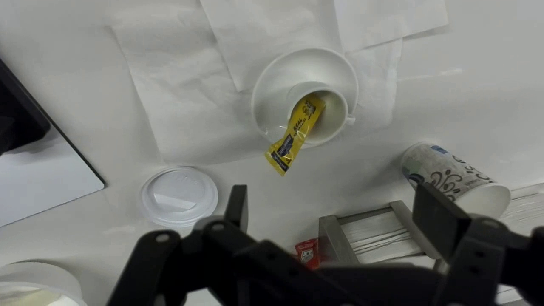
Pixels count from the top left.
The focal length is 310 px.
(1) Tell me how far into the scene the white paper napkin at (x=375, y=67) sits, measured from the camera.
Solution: Maybe 35.1 centimetres.
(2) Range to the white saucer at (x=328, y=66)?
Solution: About 32.7 centimetres.
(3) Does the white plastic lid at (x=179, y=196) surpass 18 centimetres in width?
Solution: No.
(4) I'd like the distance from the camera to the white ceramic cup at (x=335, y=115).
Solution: Depth: 32.9 centimetres.
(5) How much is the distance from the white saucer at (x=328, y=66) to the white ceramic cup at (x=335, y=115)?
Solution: Just about 5.2 centimetres.
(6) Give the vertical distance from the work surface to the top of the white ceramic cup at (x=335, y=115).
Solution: It reaches 5.2 centimetres.
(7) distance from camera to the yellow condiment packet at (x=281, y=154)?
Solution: Around 28.8 centimetres.
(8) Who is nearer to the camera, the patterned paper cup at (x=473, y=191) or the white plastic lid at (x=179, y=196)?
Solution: I'd say the patterned paper cup.
